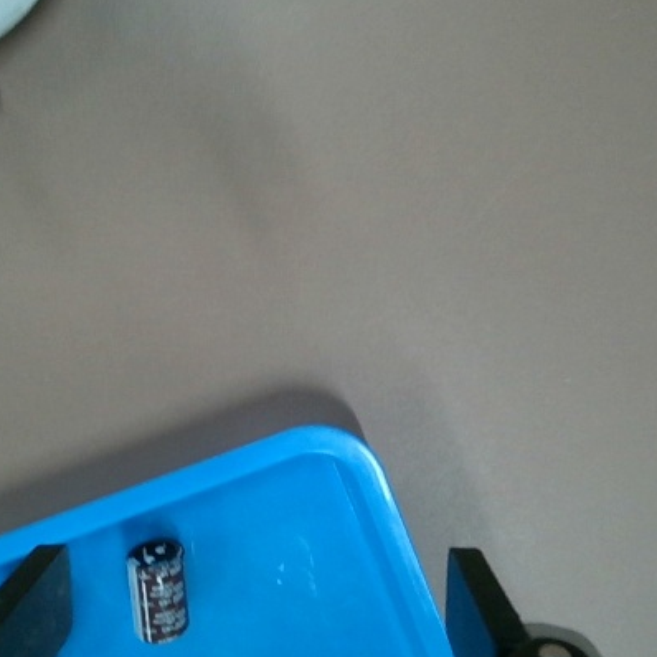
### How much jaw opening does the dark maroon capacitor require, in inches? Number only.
1.0

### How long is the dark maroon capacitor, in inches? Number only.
2.0

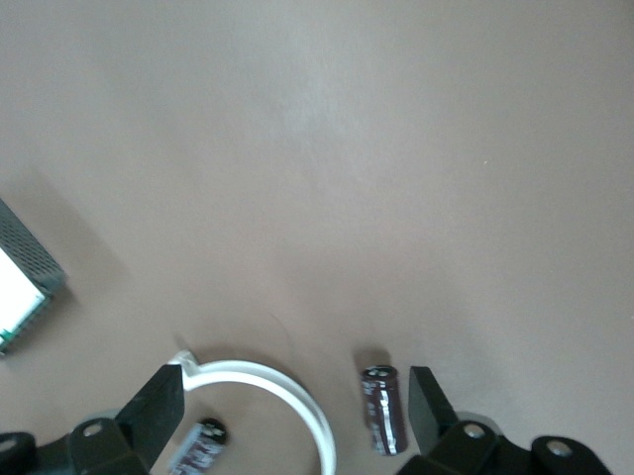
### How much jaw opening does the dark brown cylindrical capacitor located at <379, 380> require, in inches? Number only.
1.0

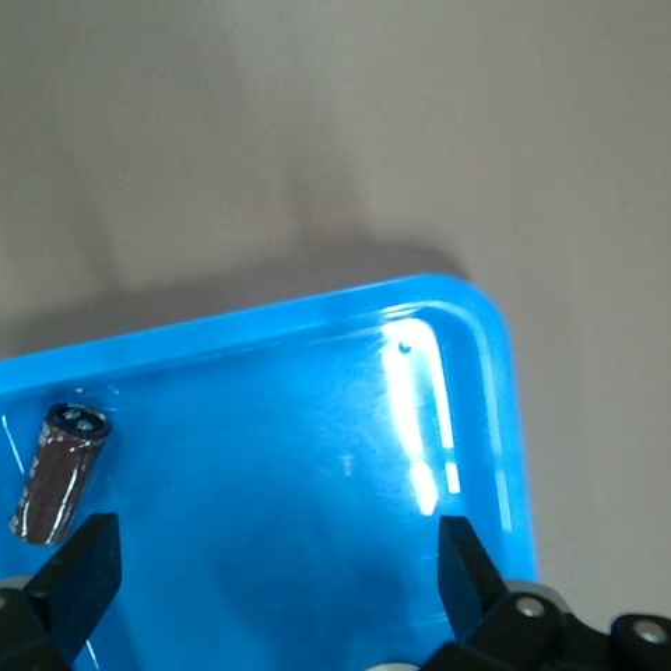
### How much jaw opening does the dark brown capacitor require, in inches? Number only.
0.9

